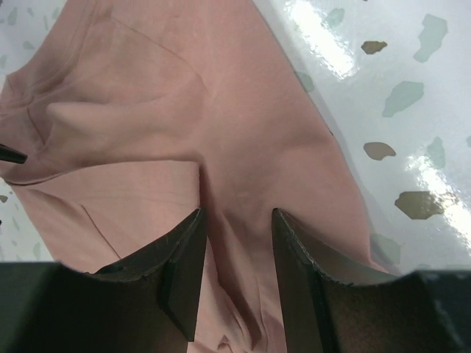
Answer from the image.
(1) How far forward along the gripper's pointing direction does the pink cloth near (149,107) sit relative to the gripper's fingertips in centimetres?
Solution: Something like 5.8 cm.
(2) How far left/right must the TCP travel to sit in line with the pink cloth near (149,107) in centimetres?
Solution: Estimate: 5.2 cm left.
